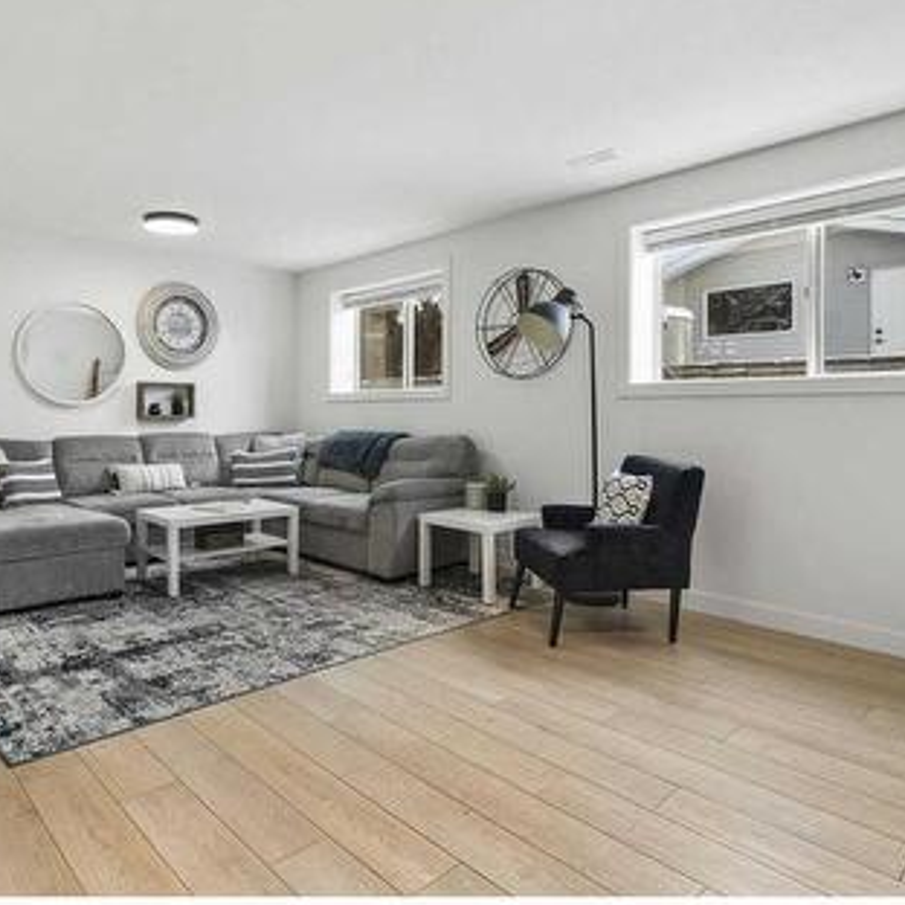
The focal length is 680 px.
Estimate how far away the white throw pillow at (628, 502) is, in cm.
334.0
